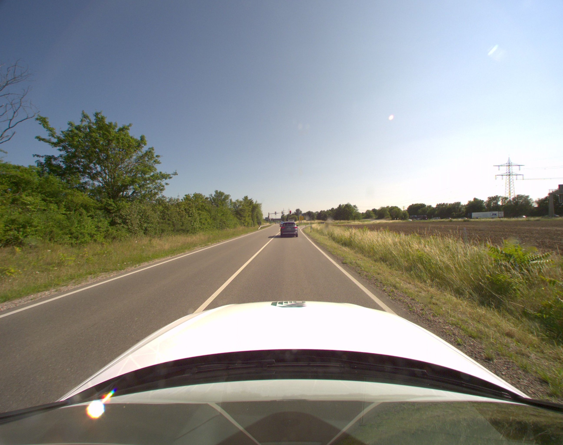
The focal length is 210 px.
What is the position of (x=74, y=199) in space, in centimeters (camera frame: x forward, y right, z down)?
(1043, -1046, -108)

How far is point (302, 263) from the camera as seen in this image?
25.5 ft

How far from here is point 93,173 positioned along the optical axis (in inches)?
572

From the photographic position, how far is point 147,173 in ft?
43.7

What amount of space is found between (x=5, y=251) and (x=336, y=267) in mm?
11013

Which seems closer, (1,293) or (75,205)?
(1,293)

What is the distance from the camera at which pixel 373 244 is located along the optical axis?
10.4m

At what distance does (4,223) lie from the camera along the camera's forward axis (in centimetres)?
685

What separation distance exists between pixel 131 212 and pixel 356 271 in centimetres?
1223

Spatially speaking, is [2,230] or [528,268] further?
[2,230]

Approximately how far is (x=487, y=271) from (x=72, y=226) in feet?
47.2

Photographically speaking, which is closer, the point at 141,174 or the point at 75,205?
the point at 75,205

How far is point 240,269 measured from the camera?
6874 mm

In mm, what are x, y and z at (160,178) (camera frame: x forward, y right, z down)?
(14575, -8670, -2890)

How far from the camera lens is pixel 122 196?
1339 cm

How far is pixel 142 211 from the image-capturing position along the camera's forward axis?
545 inches

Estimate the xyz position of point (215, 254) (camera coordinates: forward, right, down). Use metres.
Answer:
(10.19, -3.40, 1.60)

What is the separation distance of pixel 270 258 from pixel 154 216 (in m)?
10.0

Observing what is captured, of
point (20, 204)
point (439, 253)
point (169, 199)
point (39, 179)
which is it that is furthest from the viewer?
point (169, 199)

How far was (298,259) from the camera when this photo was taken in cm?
843

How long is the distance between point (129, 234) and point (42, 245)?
13.4ft

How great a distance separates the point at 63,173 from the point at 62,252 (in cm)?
717

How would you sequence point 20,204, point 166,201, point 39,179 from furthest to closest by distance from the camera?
point 166,201 → point 39,179 → point 20,204
